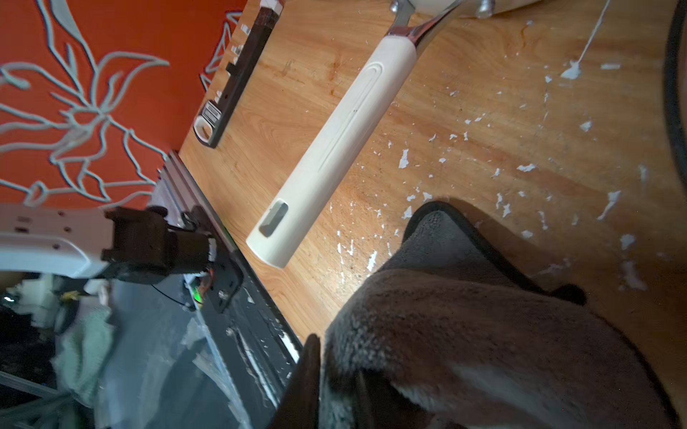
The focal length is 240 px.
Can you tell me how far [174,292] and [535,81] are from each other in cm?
60.5

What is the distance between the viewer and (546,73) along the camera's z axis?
198 millimetres

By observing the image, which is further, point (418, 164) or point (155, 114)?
point (155, 114)

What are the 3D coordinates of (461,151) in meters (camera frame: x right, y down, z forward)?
(0.117, -0.051, 0.224)

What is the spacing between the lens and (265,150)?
0.386 metres

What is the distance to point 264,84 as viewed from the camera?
0.414 meters

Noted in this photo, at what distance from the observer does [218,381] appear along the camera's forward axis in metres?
0.356

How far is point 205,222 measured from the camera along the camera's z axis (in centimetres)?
43.3

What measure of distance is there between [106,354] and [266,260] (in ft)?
2.351

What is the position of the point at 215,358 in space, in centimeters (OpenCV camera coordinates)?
(-18.5, 21.4, 36.8)

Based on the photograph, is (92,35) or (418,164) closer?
(418,164)

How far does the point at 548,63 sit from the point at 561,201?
0.109 m

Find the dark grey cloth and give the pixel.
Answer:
(464,315)

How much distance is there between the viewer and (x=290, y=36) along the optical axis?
396 mm

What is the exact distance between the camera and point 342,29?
33.4 cm

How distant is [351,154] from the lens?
6.51 inches

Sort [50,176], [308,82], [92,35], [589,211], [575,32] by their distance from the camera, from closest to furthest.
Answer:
[589,211] → [575,32] → [308,82] → [92,35] → [50,176]

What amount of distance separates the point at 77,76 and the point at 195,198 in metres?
0.279
